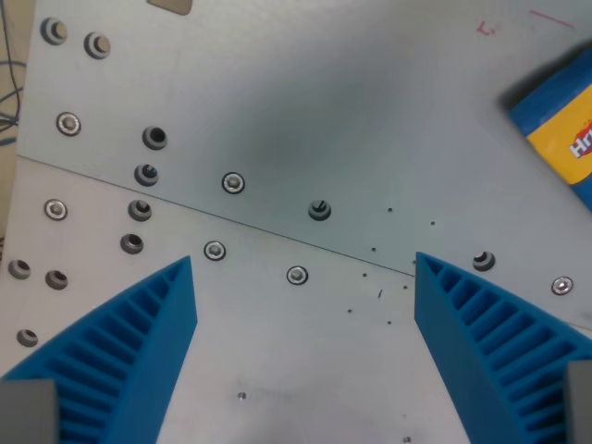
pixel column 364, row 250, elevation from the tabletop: 0.0 cm.
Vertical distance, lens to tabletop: 40.9 cm.
